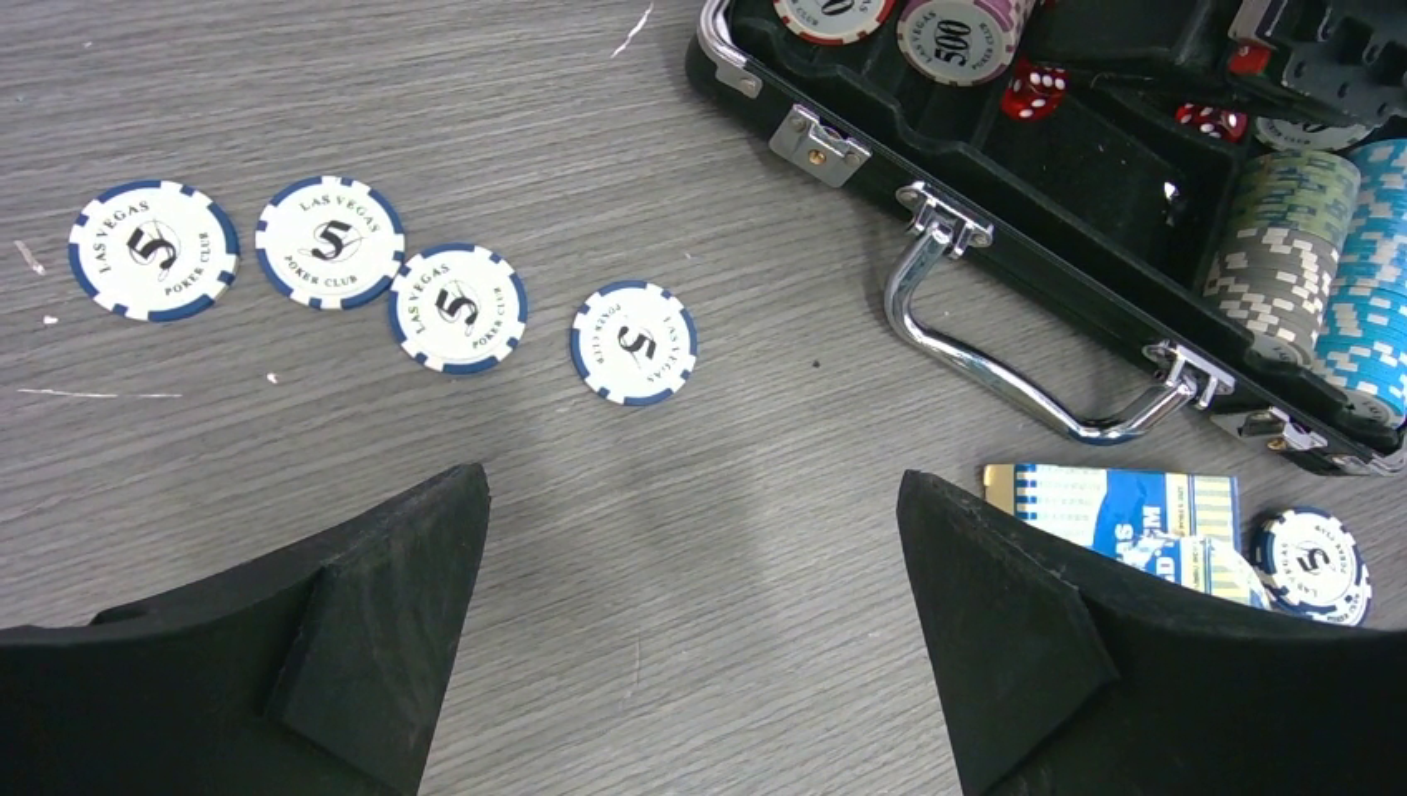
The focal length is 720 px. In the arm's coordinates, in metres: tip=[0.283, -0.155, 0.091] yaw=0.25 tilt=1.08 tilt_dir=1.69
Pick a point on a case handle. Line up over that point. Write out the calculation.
Case handle: pixel (944, 231)
Spot straight below the gripper: (631, 504)
Error right in the image ≈ 0.092 m
Error up in the image ≈ 0.085 m
Image right, in the arm's axes = (cos(yaw), sin(yaw)) = (cos(0.25), sin(0.25)) = (0.969, 0.247)
Image up, in the arm's axes = (-sin(yaw), cos(yaw)) = (-0.247, 0.969)
Move = error right · image right + error up · image up = 0.092 · (0.969, 0.247) + 0.085 · (-0.247, 0.969) = (0.068, 0.105) m
Goal = tip + move = (0.283, -0.155) + (0.068, 0.105) = (0.351, -0.050) m
Length of the move = √(0.068² + 0.105²) = 0.125 m
Lined up before the move (within 0.02 m)? 0.125 ≥ 0.02, so no
